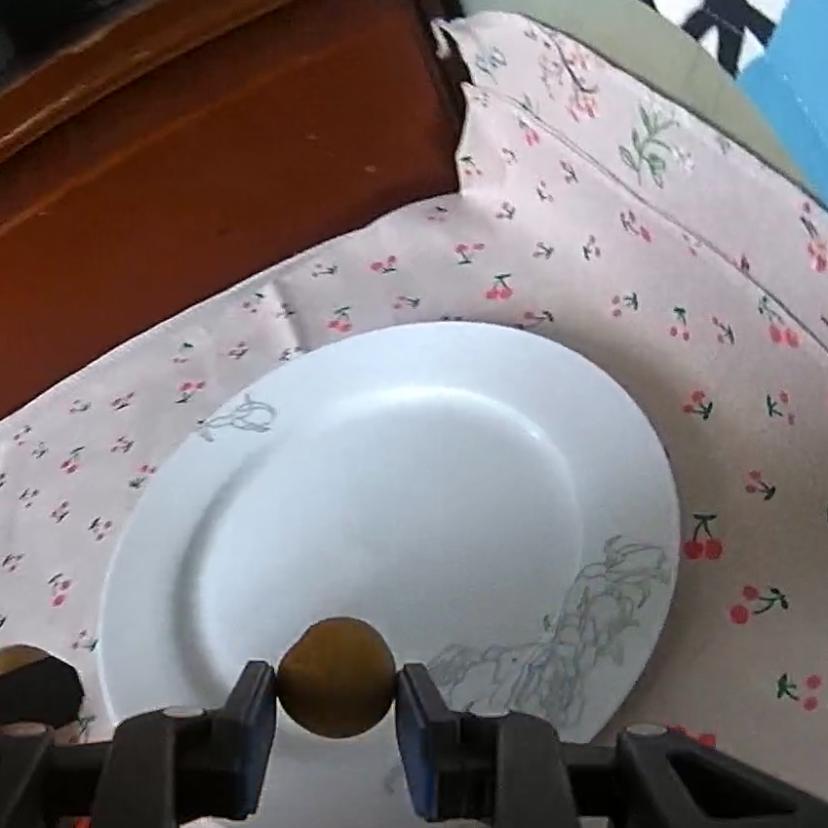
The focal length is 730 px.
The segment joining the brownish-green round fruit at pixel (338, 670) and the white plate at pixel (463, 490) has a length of twelve centimetres.
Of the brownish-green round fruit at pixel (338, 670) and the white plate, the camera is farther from the white plate.
